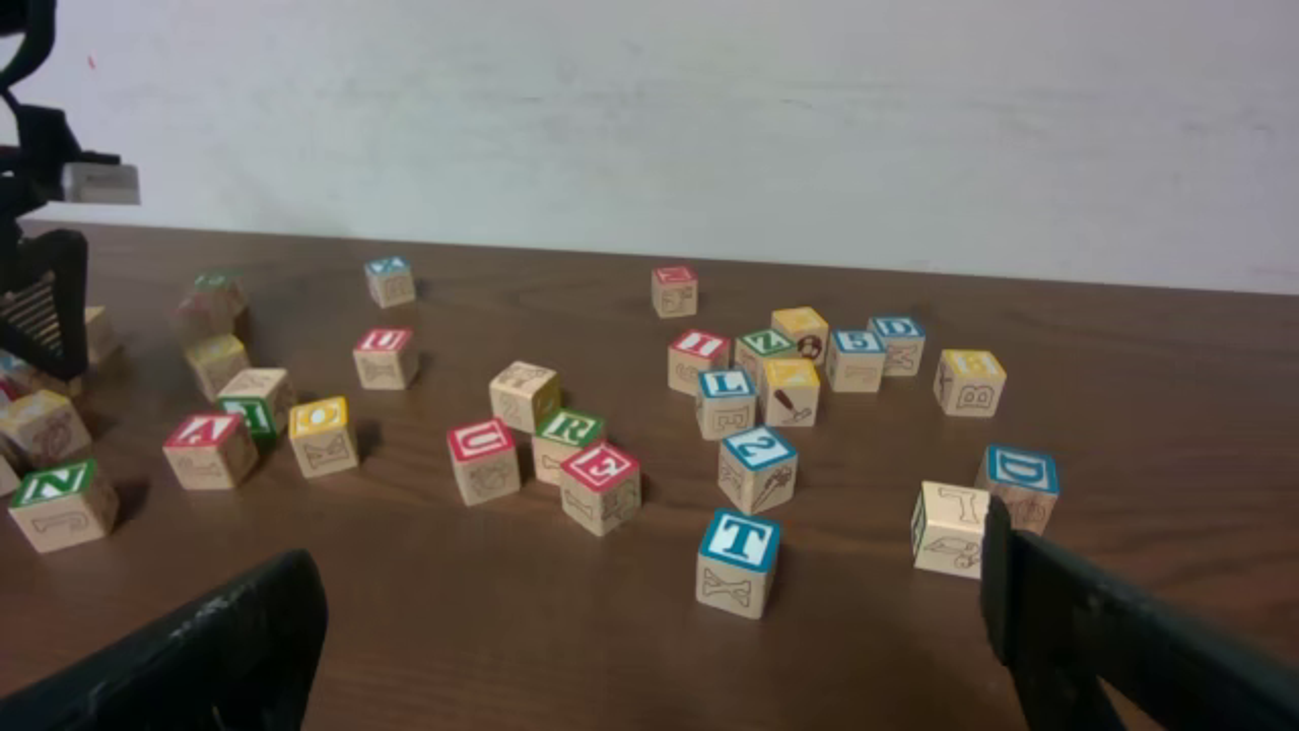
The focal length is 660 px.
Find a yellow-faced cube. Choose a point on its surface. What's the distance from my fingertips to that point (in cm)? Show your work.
Where the fingertips would meet: pixel (641, 604), depth: about 9.5 cm
Yellow-faced cube: pixel (971, 374), depth: about 39.5 cm
Ahead = object depth - fingertip depth = 39.5 - 9.5 = 30.0 cm
Right of the fingertips: about 19.8 cm
Down from the fingertips: about -2.8 cm
Straight-line distance = sqrt(ahead^2 + right^2 + down^2) = sqrt(30.0^2 + 19.8^2 + (-2.8)^2) = 36.1 cm
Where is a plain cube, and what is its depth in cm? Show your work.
Location: (948, 514)
Edge pixels: (942, 571), (955, 486)
Size in pixels = sqrt((955 - 942)^2 + (571 - 486)^2) = 86 px
True size: about 3.9 cm
Depth = focal length * true size / size in pixels = 660 * 3.9 / 86 = 29.9 cm
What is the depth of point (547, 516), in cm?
34.0
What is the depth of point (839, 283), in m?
0.57
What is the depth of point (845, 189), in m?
0.57
